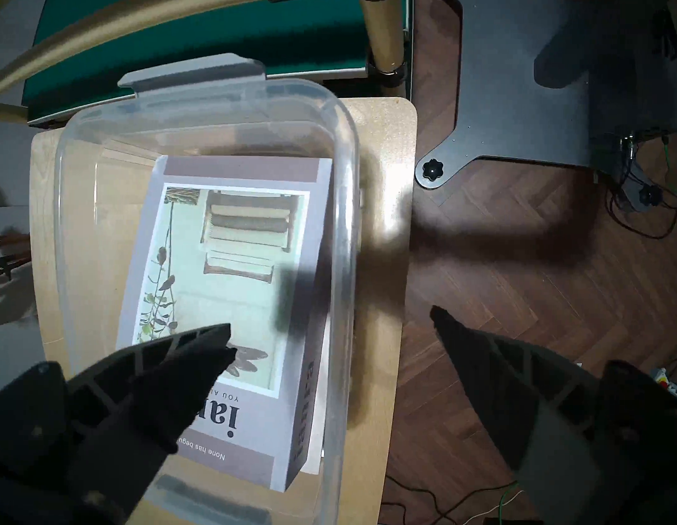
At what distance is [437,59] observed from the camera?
944mm

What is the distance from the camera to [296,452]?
218 mm

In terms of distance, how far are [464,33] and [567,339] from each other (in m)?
1.111

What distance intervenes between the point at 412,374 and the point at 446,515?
732 millimetres

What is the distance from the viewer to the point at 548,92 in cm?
82.1

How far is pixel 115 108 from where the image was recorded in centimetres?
18.0

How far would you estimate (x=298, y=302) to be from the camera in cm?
21.4

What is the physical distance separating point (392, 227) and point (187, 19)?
1.029 feet

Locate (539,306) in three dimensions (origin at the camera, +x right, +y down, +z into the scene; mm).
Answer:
(706, 158, 1008)

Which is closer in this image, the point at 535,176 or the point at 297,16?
the point at 297,16

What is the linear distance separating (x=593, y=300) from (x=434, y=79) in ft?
3.149

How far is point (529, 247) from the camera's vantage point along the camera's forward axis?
98.5cm

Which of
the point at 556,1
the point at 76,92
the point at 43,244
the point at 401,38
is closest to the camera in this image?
the point at 401,38

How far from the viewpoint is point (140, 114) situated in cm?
17.8

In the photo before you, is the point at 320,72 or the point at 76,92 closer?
the point at 320,72

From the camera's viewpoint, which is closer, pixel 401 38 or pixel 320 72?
pixel 401 38

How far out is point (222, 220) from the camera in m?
0.227

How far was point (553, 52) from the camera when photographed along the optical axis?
69.8 centimetres

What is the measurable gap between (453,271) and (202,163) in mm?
971

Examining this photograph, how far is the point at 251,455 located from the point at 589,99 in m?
1.219

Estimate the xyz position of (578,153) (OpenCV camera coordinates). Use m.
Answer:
(0.756, -0.336, 0.833)

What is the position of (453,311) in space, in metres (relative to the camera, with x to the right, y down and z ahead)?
(0.410, 0.177, 1.070)

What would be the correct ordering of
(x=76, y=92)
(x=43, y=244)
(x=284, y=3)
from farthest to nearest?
1. (x=43, y=244)
2. (x=76, y=92)
3. (x=284, y=3)
